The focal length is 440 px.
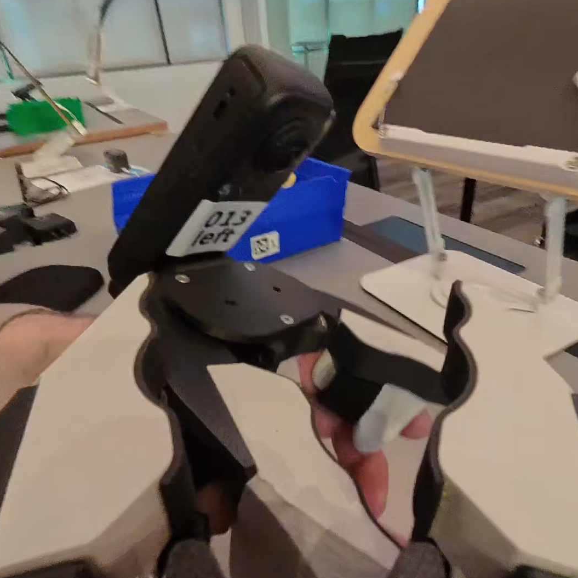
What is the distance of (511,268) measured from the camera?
1.828ft

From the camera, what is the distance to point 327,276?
57.8 cm

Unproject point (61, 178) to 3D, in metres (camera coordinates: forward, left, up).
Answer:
(1.374, 0.682, 0.325)

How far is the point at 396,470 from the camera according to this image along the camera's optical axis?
0.30m

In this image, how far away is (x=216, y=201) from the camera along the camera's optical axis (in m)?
0.16

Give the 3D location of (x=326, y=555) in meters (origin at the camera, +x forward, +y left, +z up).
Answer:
(0.093, -0.008, -0.059)

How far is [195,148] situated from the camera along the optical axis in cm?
15.2

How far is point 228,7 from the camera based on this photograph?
5.17m

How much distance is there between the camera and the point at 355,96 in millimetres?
1454

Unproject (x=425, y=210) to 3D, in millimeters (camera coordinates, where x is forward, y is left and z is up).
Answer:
(502, -155, 87)

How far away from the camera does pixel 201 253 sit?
0.19m

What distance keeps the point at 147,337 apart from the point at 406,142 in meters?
0.39

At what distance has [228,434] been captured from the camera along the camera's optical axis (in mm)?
112
